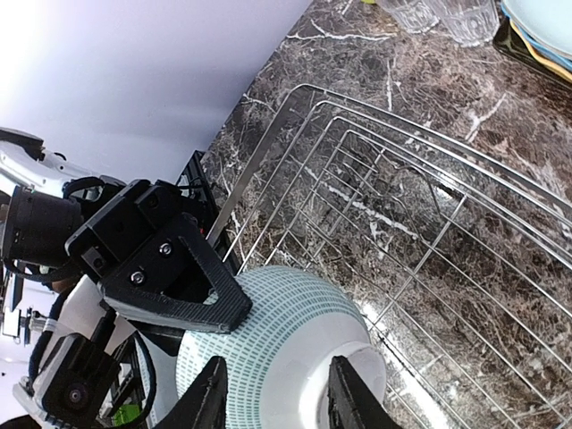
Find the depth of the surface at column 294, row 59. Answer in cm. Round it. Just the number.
53

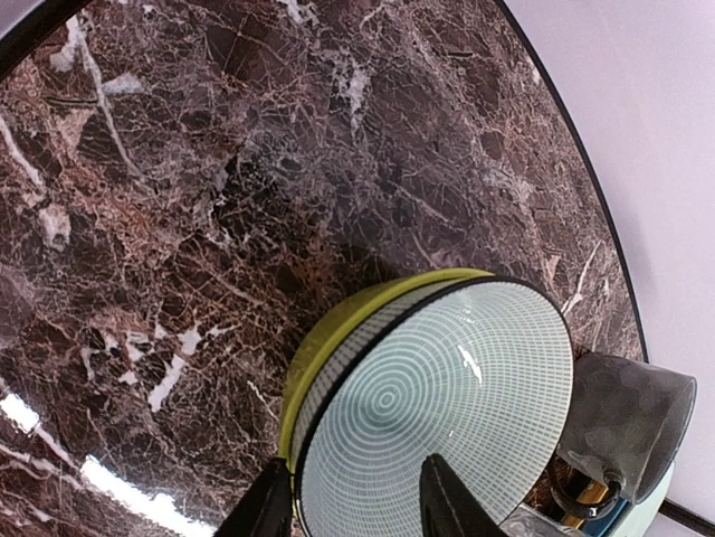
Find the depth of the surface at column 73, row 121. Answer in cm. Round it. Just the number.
11

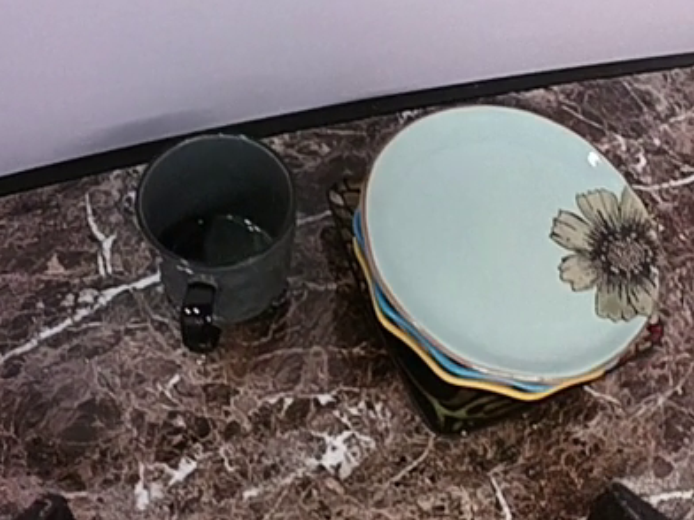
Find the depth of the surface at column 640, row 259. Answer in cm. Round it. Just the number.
36

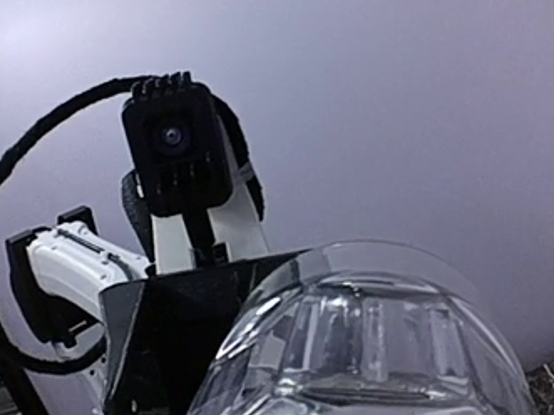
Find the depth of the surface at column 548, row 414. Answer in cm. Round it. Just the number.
65

